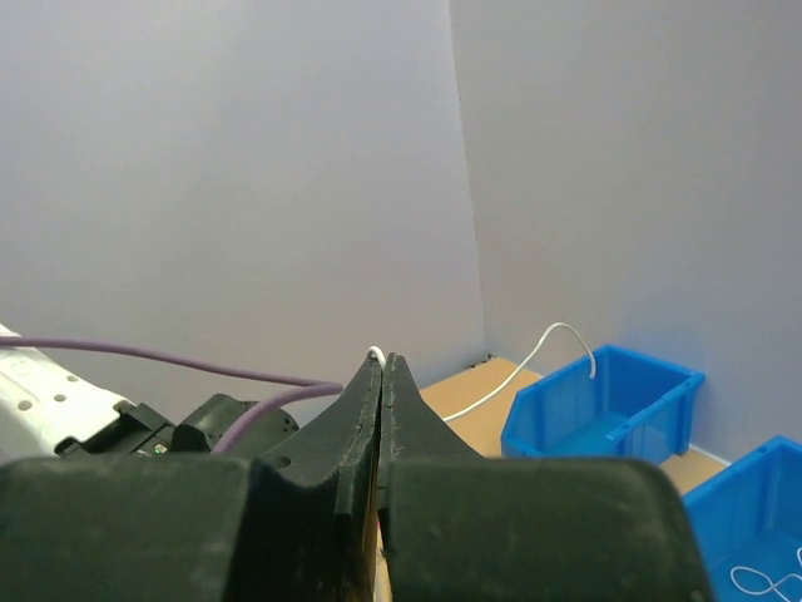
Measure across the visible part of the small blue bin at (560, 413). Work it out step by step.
True span ≈ 23.0 cm
Opposite edges: (515, 398), (692, 406)
Span in pixels = sqrt((692 - 515)^2 + (406 - 398)^2) = 177 px
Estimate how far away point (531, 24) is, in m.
0.718
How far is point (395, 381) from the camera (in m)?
0.119
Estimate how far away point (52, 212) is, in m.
0.638
